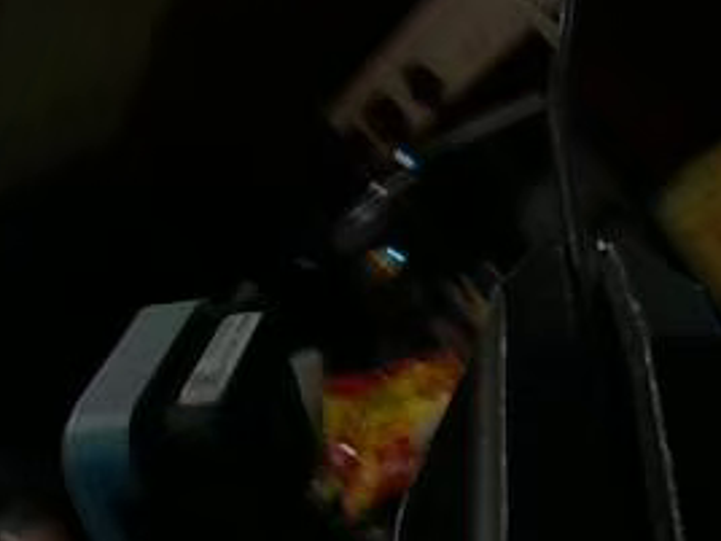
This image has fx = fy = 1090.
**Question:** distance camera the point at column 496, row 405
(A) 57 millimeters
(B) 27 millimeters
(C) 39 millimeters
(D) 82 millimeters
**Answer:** D

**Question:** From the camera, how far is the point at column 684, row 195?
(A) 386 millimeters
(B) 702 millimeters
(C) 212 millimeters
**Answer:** B

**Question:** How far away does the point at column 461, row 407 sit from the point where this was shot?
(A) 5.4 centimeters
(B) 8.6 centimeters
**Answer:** B

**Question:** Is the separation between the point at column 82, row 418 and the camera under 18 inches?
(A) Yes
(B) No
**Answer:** A

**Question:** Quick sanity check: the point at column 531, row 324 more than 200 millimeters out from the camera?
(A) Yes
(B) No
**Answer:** B

